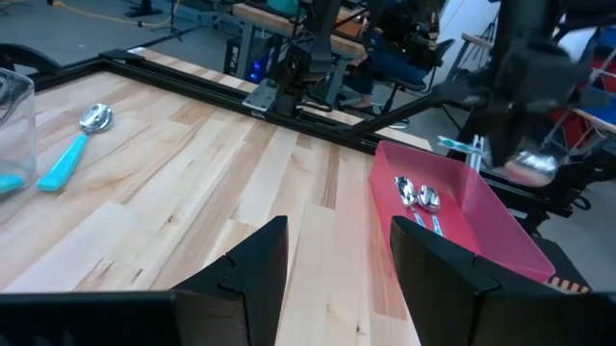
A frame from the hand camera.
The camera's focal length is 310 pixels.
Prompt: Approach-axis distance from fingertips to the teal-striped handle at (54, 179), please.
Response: About 21.3 centimetres.

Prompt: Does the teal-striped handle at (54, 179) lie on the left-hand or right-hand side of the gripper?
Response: Left!

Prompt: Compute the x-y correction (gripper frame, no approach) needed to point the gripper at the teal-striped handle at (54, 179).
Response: Left by 28.7 centimetres and down by 6.1 centimetres.

